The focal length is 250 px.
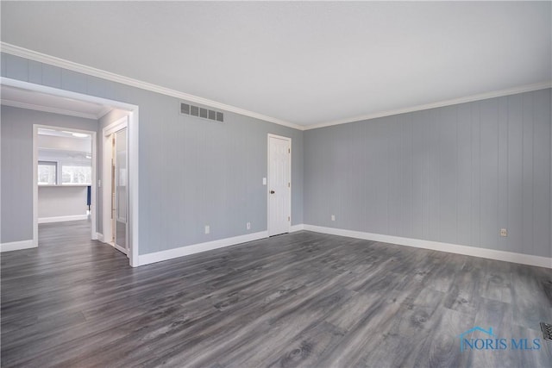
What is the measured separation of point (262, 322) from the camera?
2.19 m

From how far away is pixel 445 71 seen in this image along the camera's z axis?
3254mm

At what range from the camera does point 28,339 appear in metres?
1.96

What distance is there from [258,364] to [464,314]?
202 cm

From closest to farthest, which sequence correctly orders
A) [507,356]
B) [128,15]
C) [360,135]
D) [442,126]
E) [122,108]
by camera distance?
[507,356] → [128,15] → [122,108] → [442,126] → [360,135]

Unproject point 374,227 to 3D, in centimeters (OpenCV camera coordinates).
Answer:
(212, 93, 532)

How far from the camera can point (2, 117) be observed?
4523mm

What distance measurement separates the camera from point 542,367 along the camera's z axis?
167cm

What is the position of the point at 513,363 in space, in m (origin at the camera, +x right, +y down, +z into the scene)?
(1.65, 1.25, 1.72)

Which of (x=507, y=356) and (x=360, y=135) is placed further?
(x=360, y=135)

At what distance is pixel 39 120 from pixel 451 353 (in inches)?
282

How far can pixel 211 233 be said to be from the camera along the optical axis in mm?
4586

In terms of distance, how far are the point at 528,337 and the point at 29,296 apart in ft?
15.7

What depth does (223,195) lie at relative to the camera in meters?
4.79

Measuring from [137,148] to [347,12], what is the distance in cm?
321

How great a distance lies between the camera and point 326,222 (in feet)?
20.1

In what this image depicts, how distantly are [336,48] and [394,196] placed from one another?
3.42m

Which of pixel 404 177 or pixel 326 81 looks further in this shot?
pixel 404 177

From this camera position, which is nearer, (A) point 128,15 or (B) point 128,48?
(A) point 128,15

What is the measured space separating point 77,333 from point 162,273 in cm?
133

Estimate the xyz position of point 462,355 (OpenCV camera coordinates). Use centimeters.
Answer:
(135, 124, 179)

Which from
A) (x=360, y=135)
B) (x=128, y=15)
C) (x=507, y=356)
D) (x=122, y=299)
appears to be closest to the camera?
(x=507, y=356)

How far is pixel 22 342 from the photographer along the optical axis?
75.4 inches
